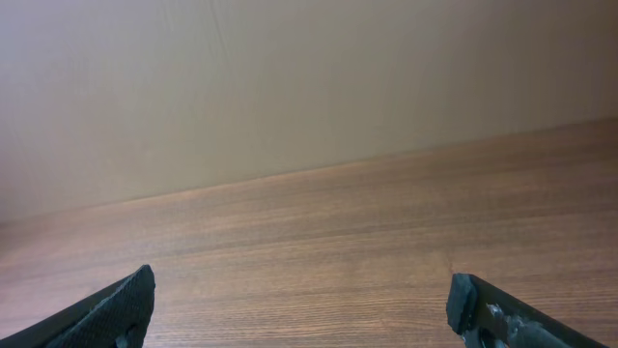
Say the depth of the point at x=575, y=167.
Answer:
Looks like 0.431 m.
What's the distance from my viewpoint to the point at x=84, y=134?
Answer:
I'd estimate 0.672 m.
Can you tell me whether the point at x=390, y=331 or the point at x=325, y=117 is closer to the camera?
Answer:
That would be the point at x=390, y=331.
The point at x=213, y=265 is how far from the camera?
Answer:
Its depth is about 0.428 m.
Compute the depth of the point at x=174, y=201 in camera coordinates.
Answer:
Close to 0.658 m.
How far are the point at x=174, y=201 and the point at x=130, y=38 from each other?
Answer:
Looks like 0.323 m.
